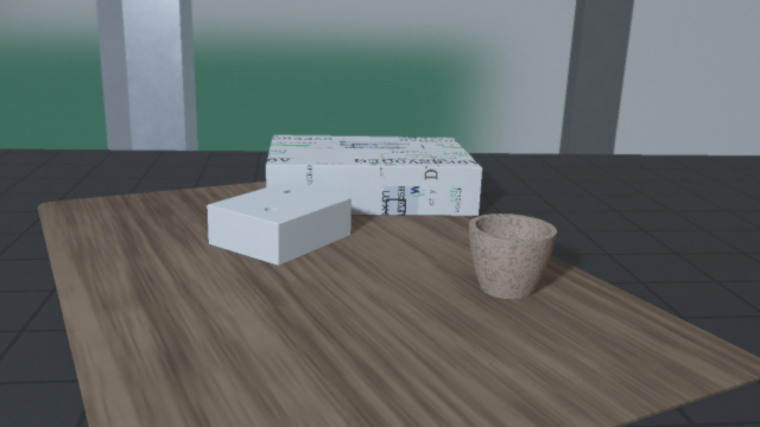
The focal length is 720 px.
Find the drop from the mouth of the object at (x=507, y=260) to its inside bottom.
4cm
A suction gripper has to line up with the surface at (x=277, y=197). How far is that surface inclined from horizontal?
0 deg
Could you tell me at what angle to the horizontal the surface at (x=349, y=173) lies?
90 deg
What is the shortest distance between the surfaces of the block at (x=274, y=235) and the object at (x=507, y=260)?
11cm
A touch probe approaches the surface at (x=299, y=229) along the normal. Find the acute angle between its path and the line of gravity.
90 deg
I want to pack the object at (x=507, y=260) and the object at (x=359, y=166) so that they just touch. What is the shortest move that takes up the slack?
12cm
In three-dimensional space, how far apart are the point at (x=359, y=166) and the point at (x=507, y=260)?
19cm
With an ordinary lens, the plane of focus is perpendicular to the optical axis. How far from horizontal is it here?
73 deg
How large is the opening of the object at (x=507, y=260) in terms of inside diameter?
5cm
